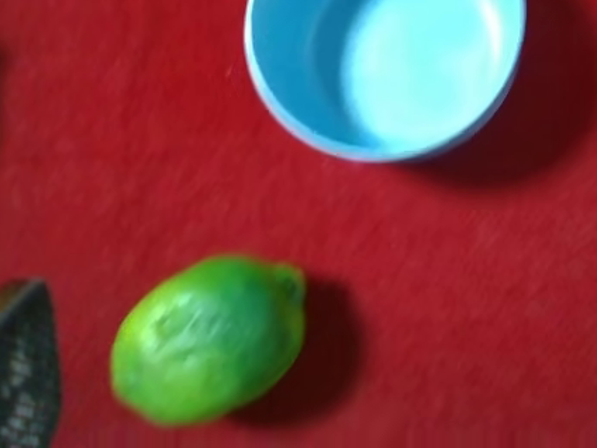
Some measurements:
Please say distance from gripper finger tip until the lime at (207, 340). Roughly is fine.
0.23 meters
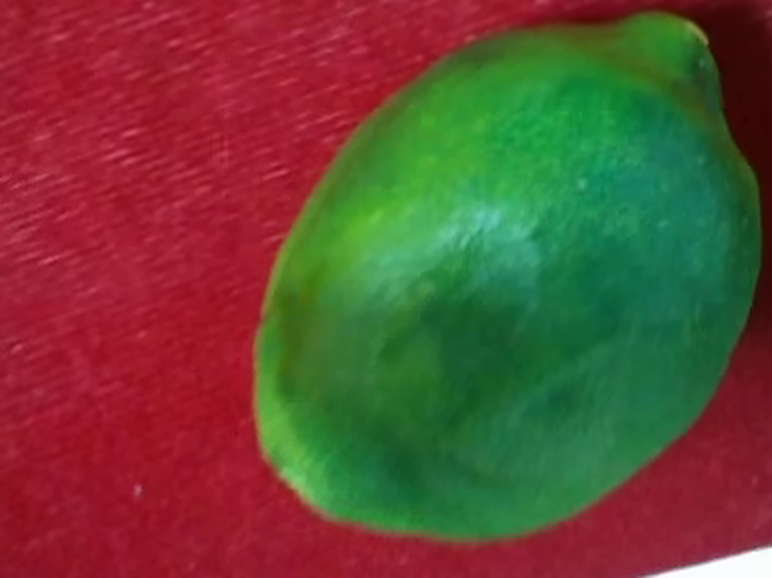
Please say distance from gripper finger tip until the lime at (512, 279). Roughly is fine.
0.04 meters
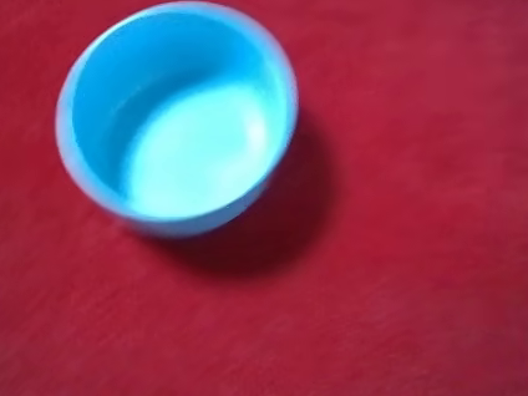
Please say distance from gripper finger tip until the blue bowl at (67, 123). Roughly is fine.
0.27 meters
